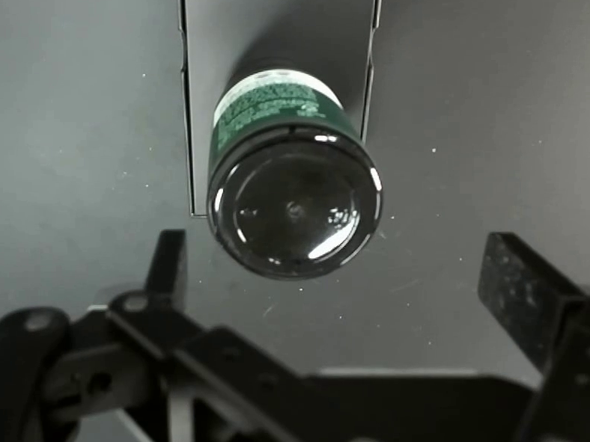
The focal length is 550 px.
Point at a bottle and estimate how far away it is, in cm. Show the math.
Location: (293, 212)
Endpoints: (209, 167), (378, 175)
Size in pixels = √((378 − 209)² + (175 − 167)²) = 169 px
Physical size ≈ 6.0 cm
Depth = focal length × physical size ÷ size in pixels = 550 × 6.0 ÷ 169 = 19.5 cm
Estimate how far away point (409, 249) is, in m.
0.438
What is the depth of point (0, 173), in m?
0.404
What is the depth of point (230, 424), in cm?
8.5
